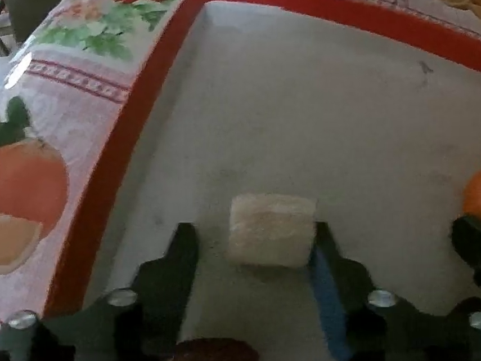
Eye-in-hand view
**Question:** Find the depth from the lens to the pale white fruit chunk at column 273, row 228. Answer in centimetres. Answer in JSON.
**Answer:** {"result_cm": 10.7}

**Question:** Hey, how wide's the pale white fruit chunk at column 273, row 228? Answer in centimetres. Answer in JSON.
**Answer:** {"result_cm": 2.7}

